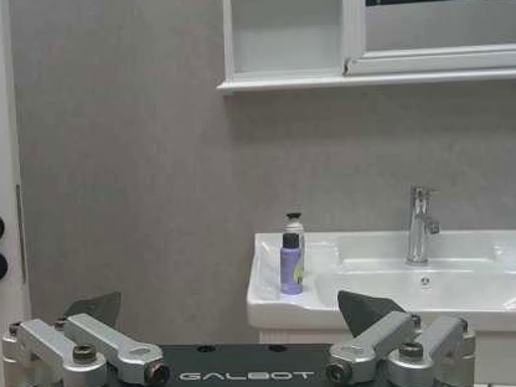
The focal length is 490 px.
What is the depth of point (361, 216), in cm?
126.5
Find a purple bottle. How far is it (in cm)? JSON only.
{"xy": [290, 252], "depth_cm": 98.3}
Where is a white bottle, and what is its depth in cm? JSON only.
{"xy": [293, 227], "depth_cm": 110.3}
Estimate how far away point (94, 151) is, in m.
1.34
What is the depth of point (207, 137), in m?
1.29
